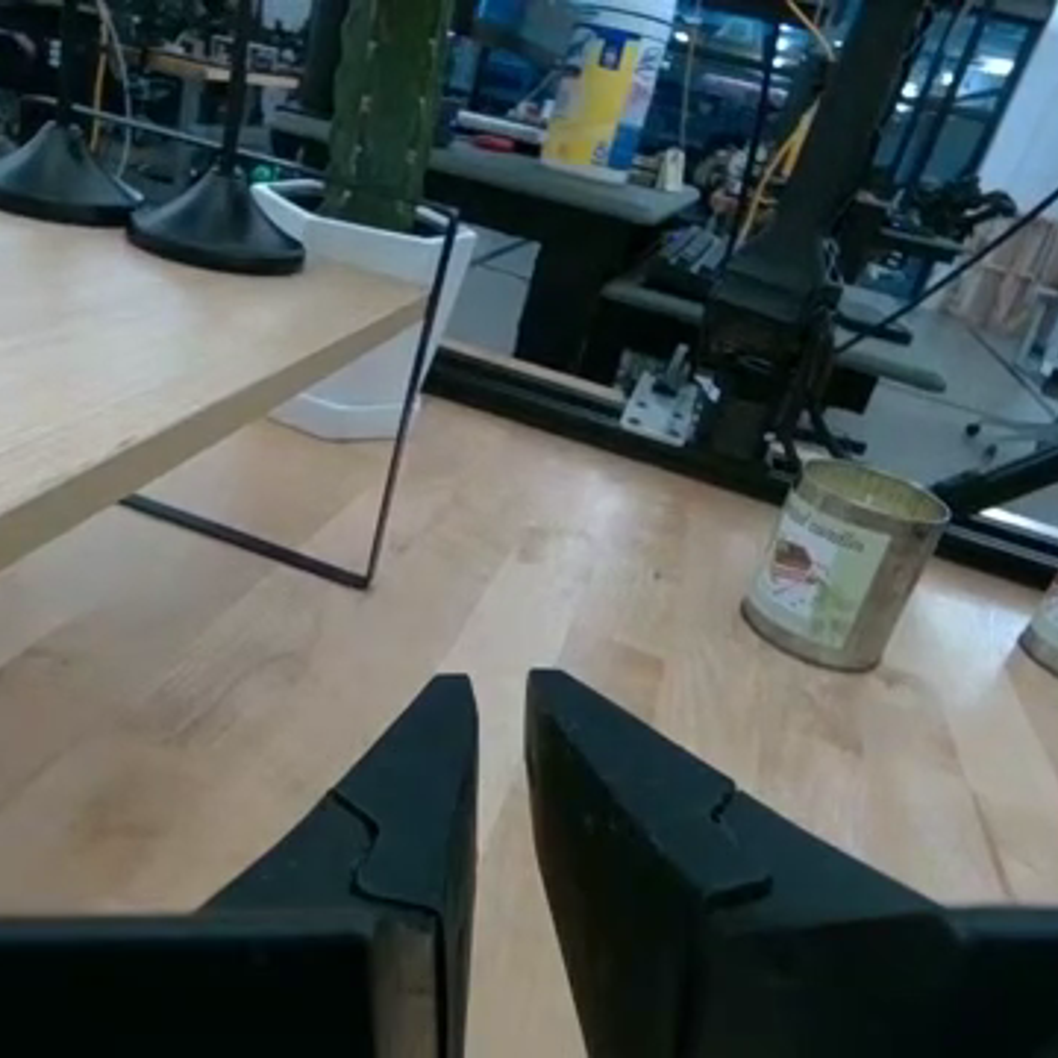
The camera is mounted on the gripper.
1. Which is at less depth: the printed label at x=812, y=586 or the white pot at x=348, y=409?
The printed label.
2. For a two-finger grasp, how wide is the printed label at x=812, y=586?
Around 5 cm.
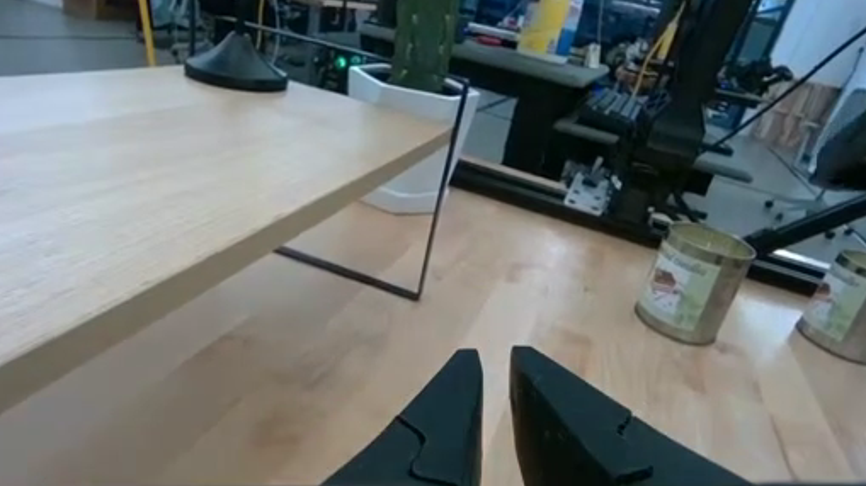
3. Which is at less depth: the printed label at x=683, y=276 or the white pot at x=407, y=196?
The printed label.
